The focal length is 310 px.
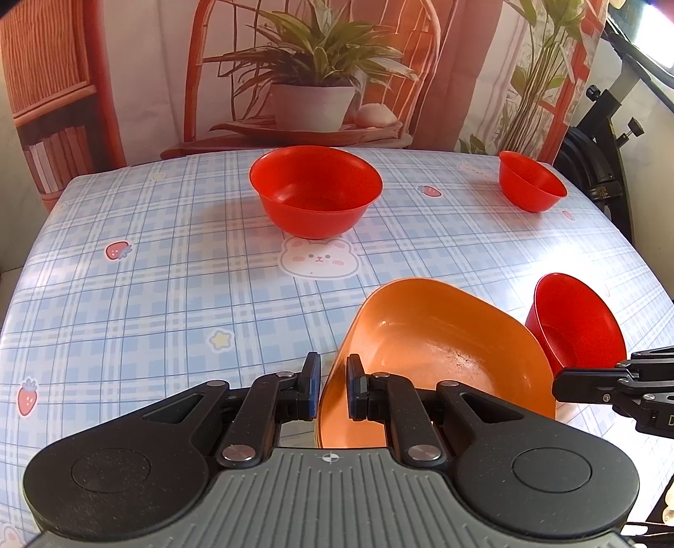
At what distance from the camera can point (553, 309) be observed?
0.23 m

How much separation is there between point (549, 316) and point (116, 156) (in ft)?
1.98

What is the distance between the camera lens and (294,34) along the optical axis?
34.3cm

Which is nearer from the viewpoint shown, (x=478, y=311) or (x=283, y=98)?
(x=478, y=311)

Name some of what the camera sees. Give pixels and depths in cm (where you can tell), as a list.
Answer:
- table (177, 269): 23.7 cm
- smaller red bowl (531, 180)
- larger red bowl (316, 191): 31.0 cm

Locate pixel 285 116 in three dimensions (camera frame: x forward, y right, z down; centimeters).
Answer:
(44.7, -7.2, -26.5)

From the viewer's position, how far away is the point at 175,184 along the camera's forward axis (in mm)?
315

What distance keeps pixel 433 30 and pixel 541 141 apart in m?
0.43

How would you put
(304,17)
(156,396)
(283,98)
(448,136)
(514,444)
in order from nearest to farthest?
(514,444)
(156,396)
(304,17)
(283,98)
(448,136)

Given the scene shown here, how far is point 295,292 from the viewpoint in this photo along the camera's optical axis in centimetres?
23.7

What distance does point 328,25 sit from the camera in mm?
343

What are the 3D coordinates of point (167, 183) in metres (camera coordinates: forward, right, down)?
(0.316, -0.188, -0.116)

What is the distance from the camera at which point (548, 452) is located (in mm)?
50

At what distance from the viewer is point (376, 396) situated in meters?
0.10

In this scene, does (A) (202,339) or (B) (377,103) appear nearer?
(A) (202,339)

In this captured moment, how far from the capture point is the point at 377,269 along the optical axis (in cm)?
26.4

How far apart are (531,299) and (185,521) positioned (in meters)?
0.32

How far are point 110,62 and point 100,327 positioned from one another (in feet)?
1.23
